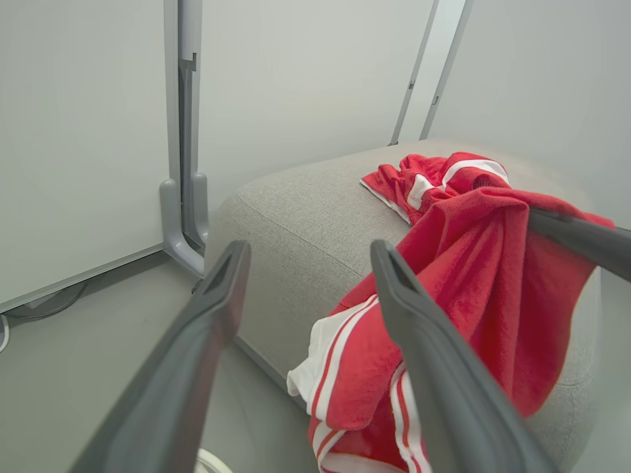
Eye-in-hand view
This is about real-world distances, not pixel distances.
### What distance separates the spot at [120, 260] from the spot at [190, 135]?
Roughly 314mm in a straight line.

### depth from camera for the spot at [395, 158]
The depth is 698mm.

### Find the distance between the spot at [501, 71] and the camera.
Roughly 1090mm.

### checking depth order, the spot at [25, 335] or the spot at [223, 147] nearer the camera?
I'd say the spot at [25, 335].

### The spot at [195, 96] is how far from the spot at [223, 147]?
Estimated: 145mm.

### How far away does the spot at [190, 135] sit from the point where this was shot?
Maybe 695mm.

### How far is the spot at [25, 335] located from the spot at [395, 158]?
Around 809mm, point to point.

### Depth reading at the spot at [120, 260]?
Close to 703mm.

